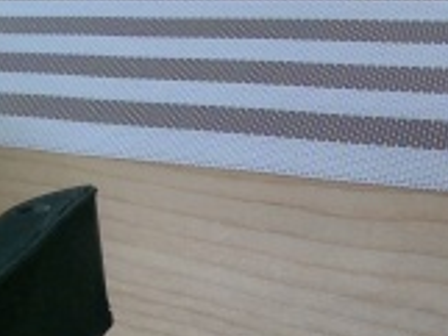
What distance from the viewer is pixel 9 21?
297mm

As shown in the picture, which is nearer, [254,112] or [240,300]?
[240,300]

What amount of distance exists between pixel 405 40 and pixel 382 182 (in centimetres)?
6.0

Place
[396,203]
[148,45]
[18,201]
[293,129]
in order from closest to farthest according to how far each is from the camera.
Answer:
[396,203], [293,129], [18,201], [148,45]

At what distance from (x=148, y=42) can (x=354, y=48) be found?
0.287ft

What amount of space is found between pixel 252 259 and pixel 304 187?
0.028 metres

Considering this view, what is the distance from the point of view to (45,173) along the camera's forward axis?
0.763 feet

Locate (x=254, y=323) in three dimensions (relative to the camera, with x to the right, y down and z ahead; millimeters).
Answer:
(9, 44, 169)

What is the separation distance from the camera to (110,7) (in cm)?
27.9

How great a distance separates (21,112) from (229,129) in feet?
0.305

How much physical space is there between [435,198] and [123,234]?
10.0cm

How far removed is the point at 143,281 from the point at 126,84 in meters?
0.088

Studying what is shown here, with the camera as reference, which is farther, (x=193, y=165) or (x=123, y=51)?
(x=123, y=51)

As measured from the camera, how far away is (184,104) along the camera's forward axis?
0.228 metres

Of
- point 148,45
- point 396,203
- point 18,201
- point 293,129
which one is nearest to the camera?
point 396,203

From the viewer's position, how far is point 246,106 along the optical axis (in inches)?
8.54

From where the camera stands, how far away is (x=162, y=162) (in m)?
0.216

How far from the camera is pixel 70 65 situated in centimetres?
26.3

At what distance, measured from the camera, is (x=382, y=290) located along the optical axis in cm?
16.1

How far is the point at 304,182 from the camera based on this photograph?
19.0 centimetres

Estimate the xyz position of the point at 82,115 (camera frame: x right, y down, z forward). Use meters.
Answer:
(-0.053, -0.020, 0.244)

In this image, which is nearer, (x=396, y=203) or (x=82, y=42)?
(x=396, y=203)

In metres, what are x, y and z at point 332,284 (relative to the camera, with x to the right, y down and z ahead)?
(0.031, 0.033, 0.168)
